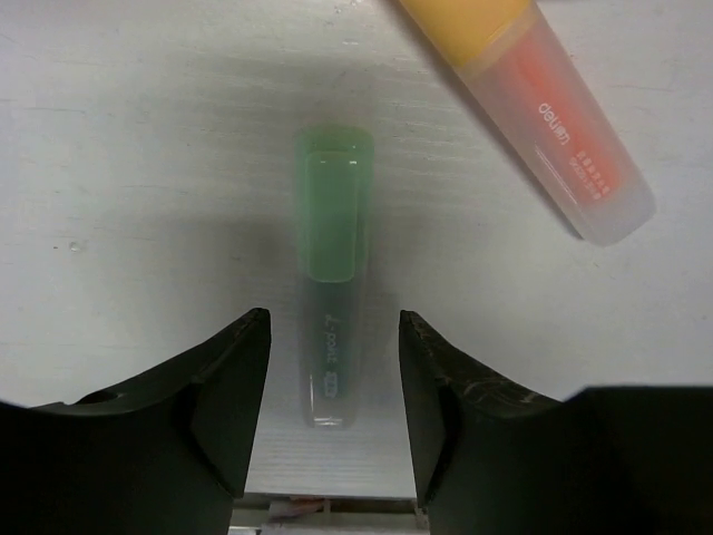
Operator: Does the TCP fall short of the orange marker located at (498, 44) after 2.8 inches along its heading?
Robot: no
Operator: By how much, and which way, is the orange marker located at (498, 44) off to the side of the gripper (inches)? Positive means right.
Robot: +1.7
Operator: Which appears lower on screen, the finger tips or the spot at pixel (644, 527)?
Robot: the spot at pixel (644, 527)
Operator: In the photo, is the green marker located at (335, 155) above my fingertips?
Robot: yes
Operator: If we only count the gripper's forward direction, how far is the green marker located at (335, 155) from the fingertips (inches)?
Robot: 0.8
